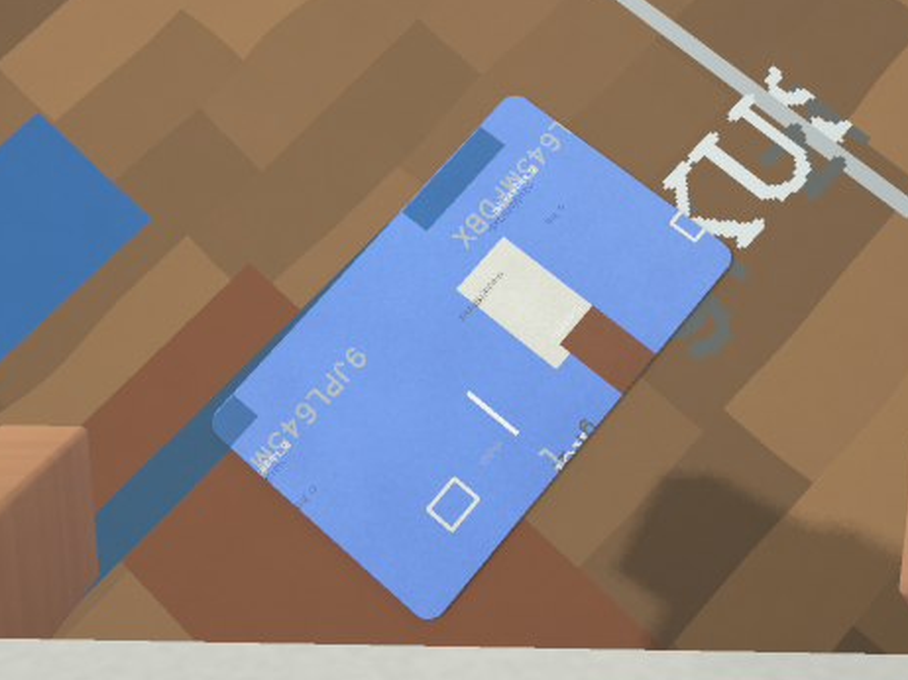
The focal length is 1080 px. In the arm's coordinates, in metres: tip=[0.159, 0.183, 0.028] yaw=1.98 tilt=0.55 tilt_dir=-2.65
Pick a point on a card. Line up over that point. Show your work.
Card: at (470, 352)
Going straight down, the gripper lands at: (518, 566)
Error right in the image ≈ -0.009 m
Error up in the image ≈ 0.038 m
Image right, in the arm's axes = (cos(yaw), sin(yaw)) = (cos(1.98), sin(1.98)) = (-0.398, 0.917)
Image up, in the arm's axes = (-sin(yaw), cos(yaw)) = (-0.917, -0.398)
Move = error right × image right + error up × image up = -0.009 × (-0.398, 0.917) + 0.038 × (-0.917, -0.398) = (-0.031, -0.023) m
Target = tip + move = (0.159, 0.183) + (-0.031, -0.023) = (0.128, 0.160) m
Distance to move = √((-0.031)² + (-0.023)²) = 0.039 m
Lined up to begin with (within 0.02 m)? 0.039 ≥ 0.02, so no
